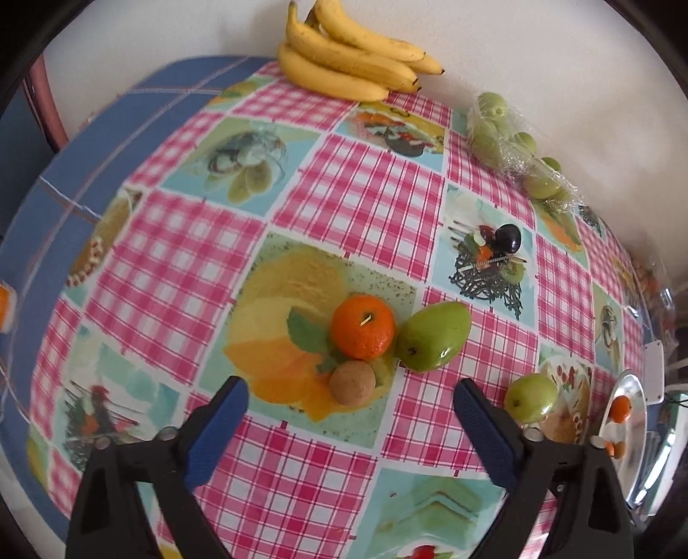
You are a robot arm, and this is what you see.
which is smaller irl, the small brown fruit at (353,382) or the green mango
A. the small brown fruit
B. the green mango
A. the small brown fruit
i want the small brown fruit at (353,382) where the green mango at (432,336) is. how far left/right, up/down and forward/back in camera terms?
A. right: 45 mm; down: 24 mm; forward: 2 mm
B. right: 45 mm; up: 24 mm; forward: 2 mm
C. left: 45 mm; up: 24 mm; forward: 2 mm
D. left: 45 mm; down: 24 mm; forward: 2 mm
B. right: 45 mm; up: 24 mm; forward: 2 mm
